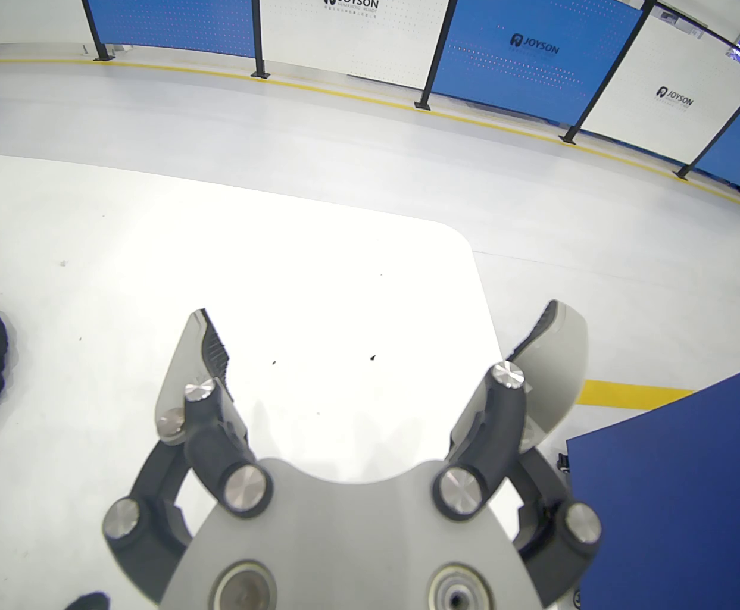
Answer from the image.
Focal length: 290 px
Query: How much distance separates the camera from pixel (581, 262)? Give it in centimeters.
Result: Roughly 151.9 cm.
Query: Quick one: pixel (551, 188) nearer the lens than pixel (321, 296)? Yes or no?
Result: No.
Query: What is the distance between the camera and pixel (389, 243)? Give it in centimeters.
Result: Roughly 37.9 cm.
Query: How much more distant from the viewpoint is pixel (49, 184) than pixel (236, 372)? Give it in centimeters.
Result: by 8.7 cm
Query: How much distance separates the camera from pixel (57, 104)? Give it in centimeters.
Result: It's roughly 157.0 cm from the lens.
